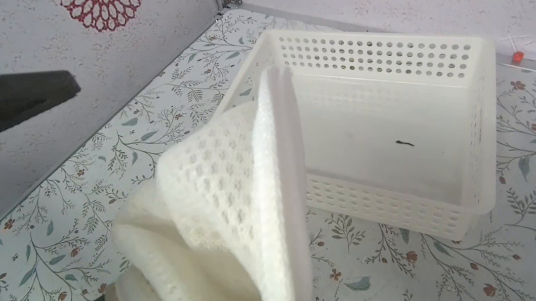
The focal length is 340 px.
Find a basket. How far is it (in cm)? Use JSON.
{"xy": [396, 96], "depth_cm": 52.6}
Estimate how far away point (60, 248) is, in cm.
49.7
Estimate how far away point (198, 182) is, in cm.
10.8
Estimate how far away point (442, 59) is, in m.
0.490
